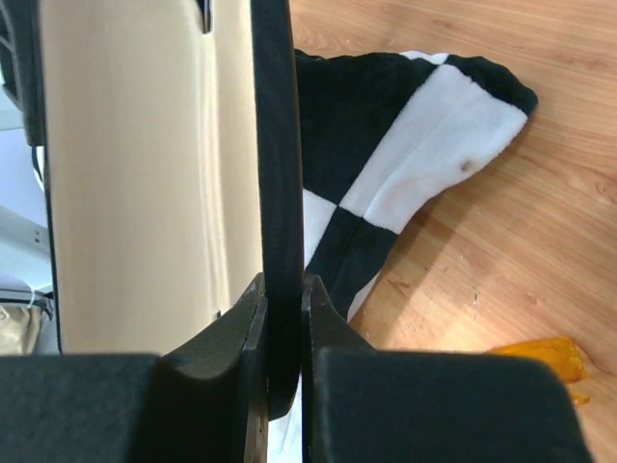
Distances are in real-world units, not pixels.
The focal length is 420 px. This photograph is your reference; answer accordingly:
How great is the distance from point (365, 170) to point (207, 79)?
0.17 metres

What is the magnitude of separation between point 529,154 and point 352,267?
174 mm

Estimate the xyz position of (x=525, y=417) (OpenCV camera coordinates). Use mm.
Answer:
(16, 14, 30)

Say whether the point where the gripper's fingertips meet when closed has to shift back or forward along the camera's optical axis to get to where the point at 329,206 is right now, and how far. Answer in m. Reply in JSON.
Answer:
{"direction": "forward", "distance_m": 0.163}

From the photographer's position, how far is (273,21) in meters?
0.10

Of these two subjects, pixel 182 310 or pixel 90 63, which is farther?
pixel 182 310

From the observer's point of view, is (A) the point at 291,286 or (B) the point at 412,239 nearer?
(A) the point at 291,286

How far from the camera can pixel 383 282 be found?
1.314ft

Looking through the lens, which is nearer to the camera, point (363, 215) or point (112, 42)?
point (112, 42)

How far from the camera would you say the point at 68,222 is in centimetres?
15.2

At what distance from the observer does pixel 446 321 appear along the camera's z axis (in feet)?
1.16

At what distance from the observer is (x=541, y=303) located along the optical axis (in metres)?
0.31

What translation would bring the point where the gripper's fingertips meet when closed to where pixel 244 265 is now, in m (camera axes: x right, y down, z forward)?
(-0.020, -0.004, 0.023)

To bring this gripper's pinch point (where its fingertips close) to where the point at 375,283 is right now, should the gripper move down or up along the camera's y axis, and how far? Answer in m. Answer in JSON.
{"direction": "down", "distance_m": 0.032}

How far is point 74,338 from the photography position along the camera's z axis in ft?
0.52

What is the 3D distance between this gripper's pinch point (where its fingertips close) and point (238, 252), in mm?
33

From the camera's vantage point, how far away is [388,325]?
388mm

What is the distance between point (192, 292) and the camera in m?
0.17

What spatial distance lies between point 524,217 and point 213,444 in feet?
1.11

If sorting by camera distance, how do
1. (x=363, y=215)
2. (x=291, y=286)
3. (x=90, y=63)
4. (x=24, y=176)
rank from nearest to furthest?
1. (x=291, y=286)
2. (x=90, y=63)
3. (x=363, y=215)
4. (x=24, y=176)

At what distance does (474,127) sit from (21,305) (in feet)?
3.04

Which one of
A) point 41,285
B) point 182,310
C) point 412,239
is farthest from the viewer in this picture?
point 41,285

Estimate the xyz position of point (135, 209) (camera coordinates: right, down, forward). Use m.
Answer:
(-0.066, -0.008, 0.158)

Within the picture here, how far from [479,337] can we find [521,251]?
7.7 centimetres

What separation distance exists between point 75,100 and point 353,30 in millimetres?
425

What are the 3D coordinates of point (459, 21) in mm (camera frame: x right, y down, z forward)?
(150, -208, 408)

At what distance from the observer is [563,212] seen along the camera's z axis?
0.32 metres
